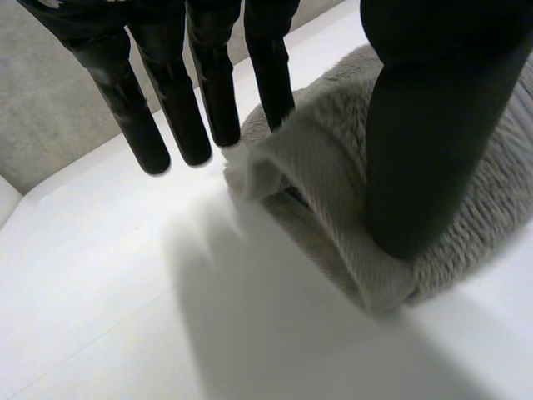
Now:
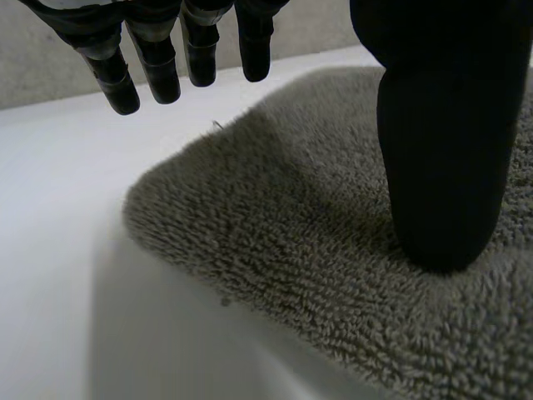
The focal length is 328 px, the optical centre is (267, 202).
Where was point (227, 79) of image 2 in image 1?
[313, 31]
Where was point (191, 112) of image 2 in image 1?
[298, 68]
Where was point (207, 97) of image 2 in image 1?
[304, 52]
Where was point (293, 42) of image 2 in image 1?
out of view
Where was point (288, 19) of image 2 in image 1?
out of view
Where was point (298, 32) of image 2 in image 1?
out of view
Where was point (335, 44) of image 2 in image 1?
out of view
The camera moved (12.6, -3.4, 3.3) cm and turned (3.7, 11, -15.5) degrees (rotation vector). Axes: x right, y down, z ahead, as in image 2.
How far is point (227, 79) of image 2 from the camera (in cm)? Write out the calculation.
Match in image 1: (313, 31)
Lens distortion: small
Corrected for the turn = (313, 31) rotated by (-3.7, -11, 15.5) degrees = (289, 69)
Disparity in x = 289 - 227 = 62 px
Pixels from centre = 289 - 267 = 22 px
Depth = (focal length · move right - pixels from centre · move ahead) / disparity = (328 · 12.6 - 22 · 3.3) / 62 = (4132.8 - 72.6) / 62 = 4060.2 / 62 = 65.5 cm
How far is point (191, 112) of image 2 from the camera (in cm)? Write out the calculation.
Match in image 1: (298, 68)
Lens distortion: small
Corrected for the turn = (298, 68) rotated by (-3.7, -11, 15.5) degrees = (266, 97)
Disparity in x = 266 - 191 = 75 px
Pixels from centre = 266 - 267 = -1 px
Depth = (focal length · move right - pixels from centre · move ahead) / disparity = (328 · 12.6 - (-1) · 3.3) / 75 = (4132.8 - (-3.3)) / 75 = 4136.1 / 75 = 55.1 cm
